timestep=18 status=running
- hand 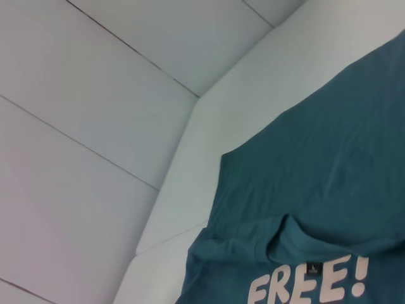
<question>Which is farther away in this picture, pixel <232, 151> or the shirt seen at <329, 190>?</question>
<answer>Pixel <232, 151></answer>
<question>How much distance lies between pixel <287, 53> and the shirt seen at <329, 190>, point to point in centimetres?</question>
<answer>47.5 centimeters</answer>
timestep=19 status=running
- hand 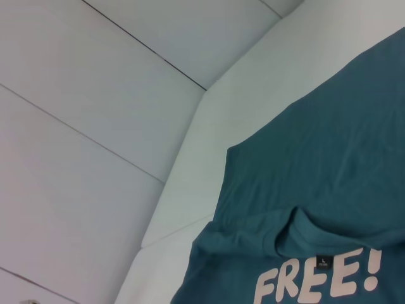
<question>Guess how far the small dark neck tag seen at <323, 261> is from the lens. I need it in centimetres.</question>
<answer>39.4 centimeters</answer>
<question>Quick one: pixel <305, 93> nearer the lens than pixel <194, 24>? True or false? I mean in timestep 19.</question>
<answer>True</answer>
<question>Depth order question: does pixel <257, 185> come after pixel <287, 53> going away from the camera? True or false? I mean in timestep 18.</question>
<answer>False</answer>
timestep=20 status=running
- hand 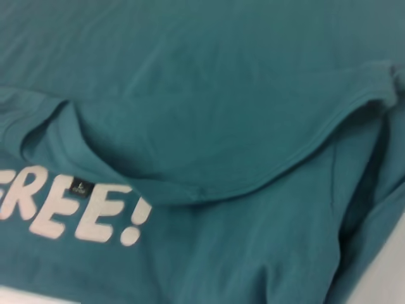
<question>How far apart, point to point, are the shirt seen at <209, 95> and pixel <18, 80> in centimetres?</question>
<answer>21.6 centimeters</answer>
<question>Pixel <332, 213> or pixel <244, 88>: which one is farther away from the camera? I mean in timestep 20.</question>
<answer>Pixel <244, 88></answer>
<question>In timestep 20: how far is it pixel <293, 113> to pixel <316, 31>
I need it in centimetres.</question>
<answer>8.3 centimeters</answer>
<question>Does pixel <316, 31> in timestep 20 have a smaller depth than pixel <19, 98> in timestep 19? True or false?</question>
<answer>True</answer>
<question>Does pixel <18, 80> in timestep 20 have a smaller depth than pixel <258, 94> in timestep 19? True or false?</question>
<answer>True</answer>
